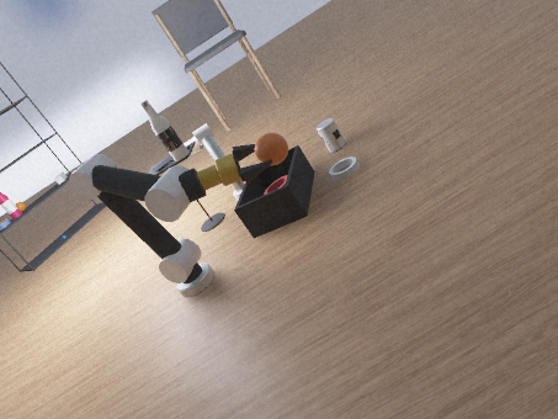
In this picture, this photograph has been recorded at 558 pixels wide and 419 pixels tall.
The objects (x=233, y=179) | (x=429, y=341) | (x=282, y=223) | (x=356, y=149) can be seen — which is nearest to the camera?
(x=429, y=341)

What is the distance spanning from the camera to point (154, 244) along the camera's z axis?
1425mm

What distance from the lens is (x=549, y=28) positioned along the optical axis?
1665mm

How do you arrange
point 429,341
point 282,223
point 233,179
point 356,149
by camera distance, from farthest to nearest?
point 356,149 → point 282,223 → point 233,179 → point 429,341

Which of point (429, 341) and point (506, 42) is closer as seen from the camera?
point (429, 341)

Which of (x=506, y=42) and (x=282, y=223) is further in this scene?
(x=506, y=42)

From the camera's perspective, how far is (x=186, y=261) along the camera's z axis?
1.44m

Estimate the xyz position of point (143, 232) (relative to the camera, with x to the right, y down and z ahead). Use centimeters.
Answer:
(-40.0, 6.7, 141.0)

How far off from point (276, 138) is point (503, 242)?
52.0 centimetres

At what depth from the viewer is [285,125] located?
2451 mm

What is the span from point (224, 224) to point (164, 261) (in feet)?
1.34

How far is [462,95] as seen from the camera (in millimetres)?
1609

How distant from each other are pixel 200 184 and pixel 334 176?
0.59 metres

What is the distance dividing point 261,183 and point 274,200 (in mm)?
298

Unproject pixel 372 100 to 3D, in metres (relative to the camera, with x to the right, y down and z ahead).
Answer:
(0.395, -0.463, 2.043)

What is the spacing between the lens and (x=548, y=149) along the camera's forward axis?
112.7cm

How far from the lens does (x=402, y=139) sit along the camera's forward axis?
1581 millimetres

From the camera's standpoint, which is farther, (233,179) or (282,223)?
(282,223)

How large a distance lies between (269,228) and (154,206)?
0.51m

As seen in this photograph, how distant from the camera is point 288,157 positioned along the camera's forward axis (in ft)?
5.65

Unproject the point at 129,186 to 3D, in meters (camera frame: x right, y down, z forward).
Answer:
(-0.376, -0.057, 1.198)

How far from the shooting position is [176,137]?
1663 millimetres

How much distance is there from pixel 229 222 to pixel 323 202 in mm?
432
